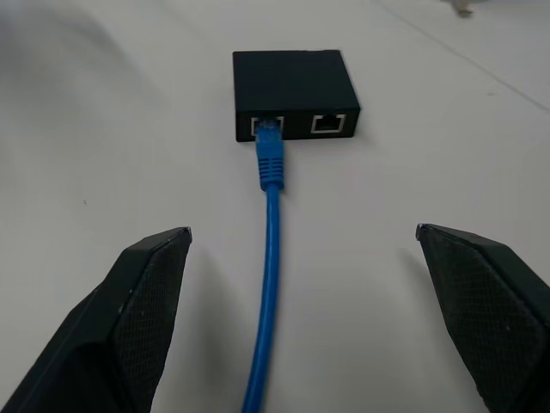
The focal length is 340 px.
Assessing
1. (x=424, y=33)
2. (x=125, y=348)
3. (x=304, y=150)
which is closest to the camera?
(x=125, y=348)

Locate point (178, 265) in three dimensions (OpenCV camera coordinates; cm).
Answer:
(-2.4, 1.6, 8.9)

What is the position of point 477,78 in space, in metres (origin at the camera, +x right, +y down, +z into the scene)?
(0.120, -0.073, 0.193)

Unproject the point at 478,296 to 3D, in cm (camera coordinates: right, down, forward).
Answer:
(4.5, 1.9, 7.2)

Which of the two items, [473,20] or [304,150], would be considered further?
[473,20]

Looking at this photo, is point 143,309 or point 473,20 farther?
point 473,20

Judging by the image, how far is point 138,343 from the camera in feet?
0.21

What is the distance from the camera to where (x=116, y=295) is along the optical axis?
62 millimetres

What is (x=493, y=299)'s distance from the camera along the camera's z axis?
0.220ft

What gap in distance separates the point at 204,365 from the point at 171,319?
2.8 cm

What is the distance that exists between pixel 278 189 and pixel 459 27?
0.19 m

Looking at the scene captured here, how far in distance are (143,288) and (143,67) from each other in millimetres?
156

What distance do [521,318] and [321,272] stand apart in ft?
0.22

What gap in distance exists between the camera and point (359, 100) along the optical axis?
0.17 meters

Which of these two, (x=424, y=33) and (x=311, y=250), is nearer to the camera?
(x=311, y=250)

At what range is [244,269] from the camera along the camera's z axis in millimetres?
119

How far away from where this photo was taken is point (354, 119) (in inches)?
6.10

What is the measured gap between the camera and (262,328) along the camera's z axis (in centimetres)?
10.7

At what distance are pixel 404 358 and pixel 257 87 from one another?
0.401ft

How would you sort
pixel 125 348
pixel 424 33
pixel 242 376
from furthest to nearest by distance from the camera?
pixel 424 33 > pixel 242 376 > pixel 125 348

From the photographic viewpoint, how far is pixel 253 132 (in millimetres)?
153

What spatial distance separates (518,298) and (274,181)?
9.1 cm

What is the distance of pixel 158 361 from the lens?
0.242 ft
